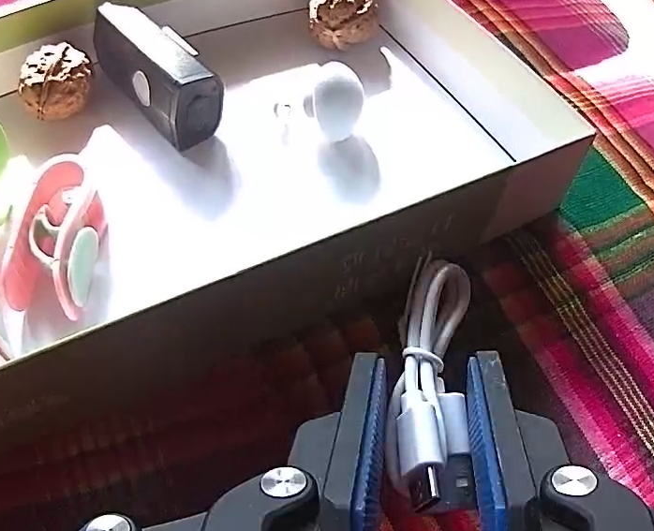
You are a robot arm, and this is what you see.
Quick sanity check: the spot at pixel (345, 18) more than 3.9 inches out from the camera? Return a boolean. True
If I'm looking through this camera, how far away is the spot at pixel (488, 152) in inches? About 7.7 inches
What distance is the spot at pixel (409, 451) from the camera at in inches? About 4.2 inches
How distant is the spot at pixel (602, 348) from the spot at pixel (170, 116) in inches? About 5.9 inches
